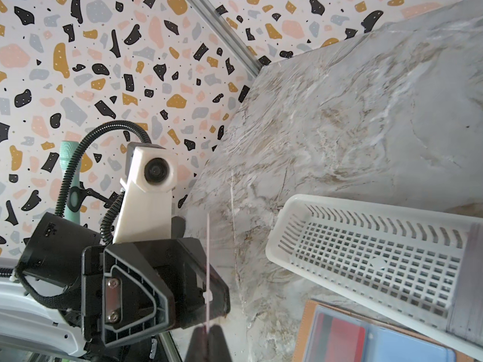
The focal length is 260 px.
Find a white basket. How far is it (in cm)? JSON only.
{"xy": [379, 253], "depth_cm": 31.2}
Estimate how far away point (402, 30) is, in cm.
44.8
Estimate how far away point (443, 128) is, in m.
0.321
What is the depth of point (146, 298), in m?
0.184
